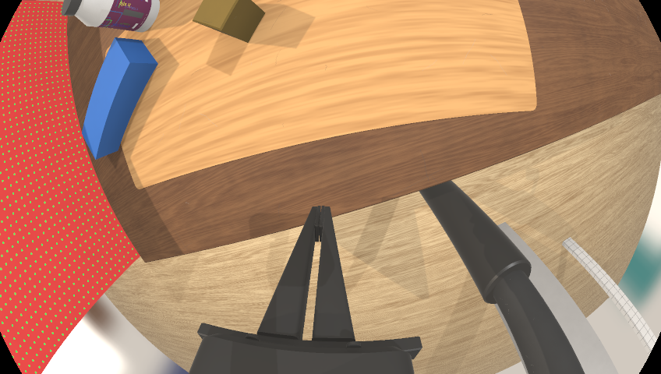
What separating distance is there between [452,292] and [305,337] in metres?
1.195

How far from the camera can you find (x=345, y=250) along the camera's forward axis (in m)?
1.150

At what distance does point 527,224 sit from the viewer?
39.69 inches

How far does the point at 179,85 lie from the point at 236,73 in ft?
0.242

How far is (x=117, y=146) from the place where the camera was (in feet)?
0.703

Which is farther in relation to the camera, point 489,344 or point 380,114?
point 489,344

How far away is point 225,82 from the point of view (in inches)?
7.27

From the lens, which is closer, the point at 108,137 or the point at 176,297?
the point at 108,137

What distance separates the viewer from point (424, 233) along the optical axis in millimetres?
1076

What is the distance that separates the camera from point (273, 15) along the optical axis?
158 mm

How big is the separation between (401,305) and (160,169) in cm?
151.2

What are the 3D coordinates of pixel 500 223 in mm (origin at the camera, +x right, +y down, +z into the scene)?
(978, 208, 1020)

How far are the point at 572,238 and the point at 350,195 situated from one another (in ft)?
7.038

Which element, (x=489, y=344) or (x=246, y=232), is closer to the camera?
(x=246, y=232)

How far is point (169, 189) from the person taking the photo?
0.784 feet

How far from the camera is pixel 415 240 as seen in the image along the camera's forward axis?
1.096 meters

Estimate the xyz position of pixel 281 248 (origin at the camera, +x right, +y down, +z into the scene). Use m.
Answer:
(-0.268, 0.340, 1.183)
